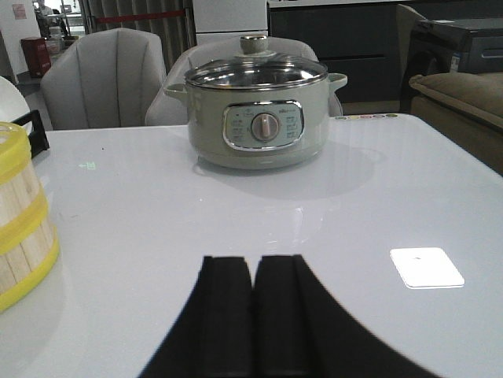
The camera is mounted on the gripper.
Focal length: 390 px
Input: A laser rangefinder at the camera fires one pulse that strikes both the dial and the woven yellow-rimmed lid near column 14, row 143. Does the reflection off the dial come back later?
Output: yes
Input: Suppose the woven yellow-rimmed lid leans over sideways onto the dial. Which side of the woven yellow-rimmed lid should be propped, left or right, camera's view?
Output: right
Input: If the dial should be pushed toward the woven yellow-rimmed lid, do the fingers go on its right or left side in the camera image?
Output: right
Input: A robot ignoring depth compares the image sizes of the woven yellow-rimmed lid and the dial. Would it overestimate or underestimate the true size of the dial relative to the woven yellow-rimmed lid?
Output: underestimate
